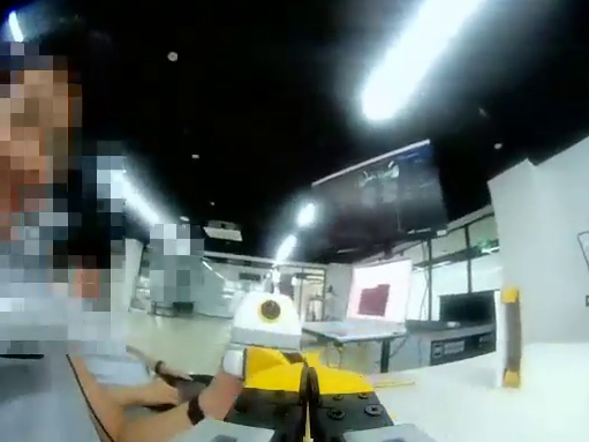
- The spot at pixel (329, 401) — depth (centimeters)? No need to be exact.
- About 7 cm.
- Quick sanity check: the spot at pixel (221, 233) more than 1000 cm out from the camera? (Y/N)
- N
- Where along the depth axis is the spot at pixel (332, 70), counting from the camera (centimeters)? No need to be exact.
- Roughly 175 cm.
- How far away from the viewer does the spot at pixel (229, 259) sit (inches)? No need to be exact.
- Estimated at 198 in.
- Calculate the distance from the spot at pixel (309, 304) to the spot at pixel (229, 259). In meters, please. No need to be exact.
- Somewhere around 1.92 m.
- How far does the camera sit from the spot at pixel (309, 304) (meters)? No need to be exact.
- 4.79 m, roughly.
